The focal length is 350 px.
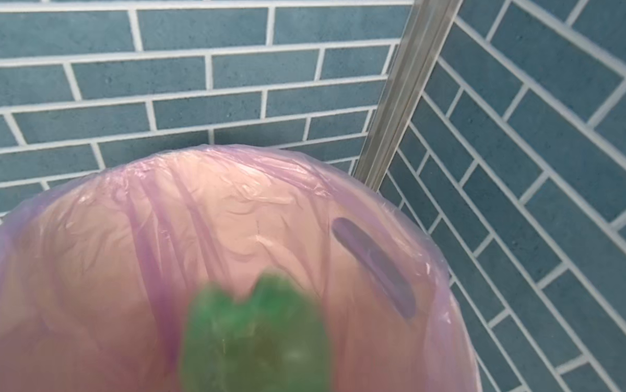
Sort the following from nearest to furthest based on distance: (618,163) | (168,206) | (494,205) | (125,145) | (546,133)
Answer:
(168,206)
(618,163)
(546,133)
(125,145)
(494,205)

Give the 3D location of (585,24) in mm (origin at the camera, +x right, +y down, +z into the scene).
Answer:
(211, -123, 315)

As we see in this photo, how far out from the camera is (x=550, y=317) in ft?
1.16

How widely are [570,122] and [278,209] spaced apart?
0.840ft

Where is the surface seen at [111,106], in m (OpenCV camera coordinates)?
(-0.203, -0.083, 0.344)

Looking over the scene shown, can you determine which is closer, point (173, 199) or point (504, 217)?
point (173, 199)

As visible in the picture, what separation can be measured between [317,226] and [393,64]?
22.7 centimetres

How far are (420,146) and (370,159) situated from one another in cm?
7.6

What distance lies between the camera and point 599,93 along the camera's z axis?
307 millimetres

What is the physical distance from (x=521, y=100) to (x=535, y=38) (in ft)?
0.16

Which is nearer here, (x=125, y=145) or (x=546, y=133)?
(x=546, y=133)

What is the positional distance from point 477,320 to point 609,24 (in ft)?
0.95

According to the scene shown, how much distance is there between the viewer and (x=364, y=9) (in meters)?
0.37

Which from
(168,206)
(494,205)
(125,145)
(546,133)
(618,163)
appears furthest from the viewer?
(494,205)

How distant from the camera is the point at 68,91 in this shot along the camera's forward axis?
0.32 metres

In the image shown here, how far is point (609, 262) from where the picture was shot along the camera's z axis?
30.6 centimetres

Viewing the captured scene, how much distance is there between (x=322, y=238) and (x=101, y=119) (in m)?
0.26

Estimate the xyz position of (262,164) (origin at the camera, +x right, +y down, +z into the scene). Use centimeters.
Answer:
(-4.1, -2.2, 28.0)

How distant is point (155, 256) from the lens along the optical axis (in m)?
0.26

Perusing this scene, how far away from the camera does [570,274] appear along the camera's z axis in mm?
334

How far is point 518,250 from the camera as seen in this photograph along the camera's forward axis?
380mm

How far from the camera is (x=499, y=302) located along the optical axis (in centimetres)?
40.2
